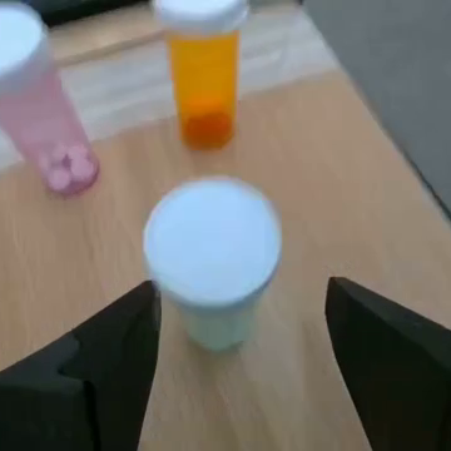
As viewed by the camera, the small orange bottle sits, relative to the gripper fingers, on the left.
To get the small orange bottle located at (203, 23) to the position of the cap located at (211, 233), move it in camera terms 2 mm to the right, 55 mm down and 32 mm back.
